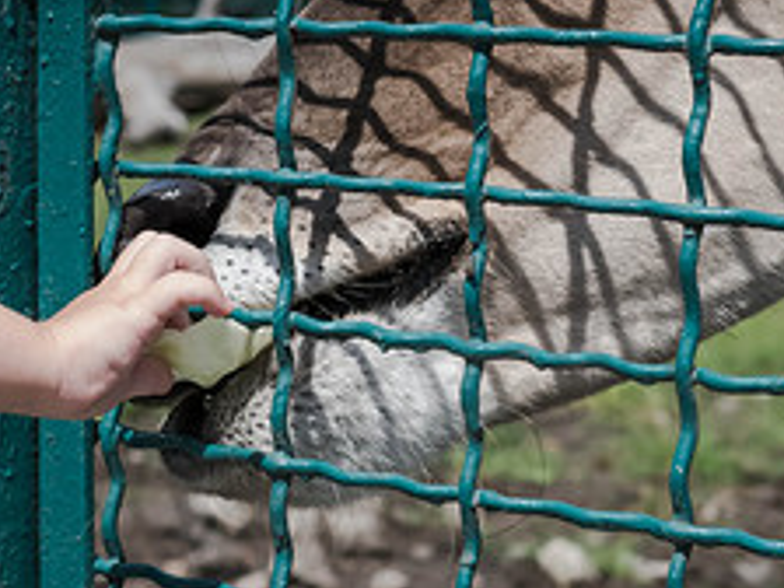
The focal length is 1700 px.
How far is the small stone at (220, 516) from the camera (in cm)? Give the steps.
Opposite edges: (185, 500), (255, 519)
Actual size: about 20.7 cm
Apparent size = sqrt((255 - 185)^2 + (519 - 500)^2) = 73 px
Distance = focal length * actual size / apparent size = 1700 * 20.7 / 73 = 482.1 cm
